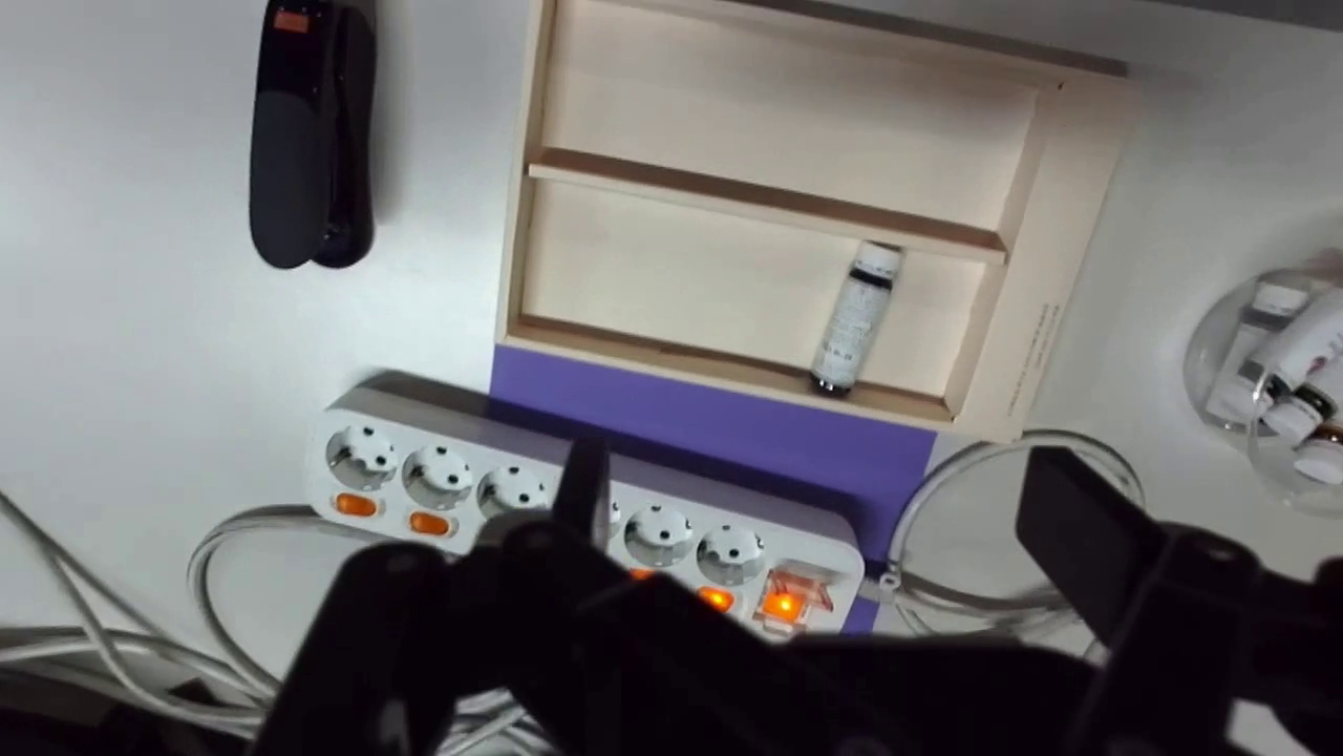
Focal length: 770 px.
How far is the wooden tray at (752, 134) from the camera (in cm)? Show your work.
True size: about 28.5 cm
Edges: (520, 145), (1080, 258)
Size in pixels = sqrt((1080 - 520)^2 + (258 - 145)^2) = 571 px
Depth = focal length * true size / size in pixels = 770 * 28.5 / 571 = 38.4 cm
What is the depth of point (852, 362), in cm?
41.0
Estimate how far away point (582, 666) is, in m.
0.10
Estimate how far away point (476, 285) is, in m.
0.43
